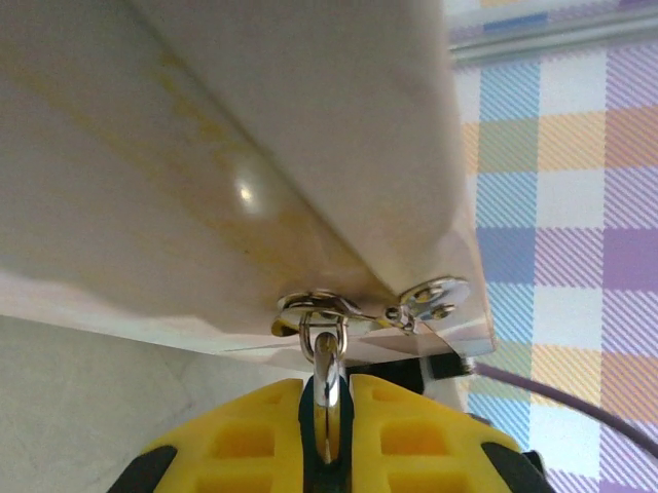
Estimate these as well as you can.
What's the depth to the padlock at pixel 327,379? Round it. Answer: about 7 cm
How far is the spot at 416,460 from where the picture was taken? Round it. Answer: about 6 cm
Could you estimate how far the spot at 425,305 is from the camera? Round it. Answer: about 9 cm
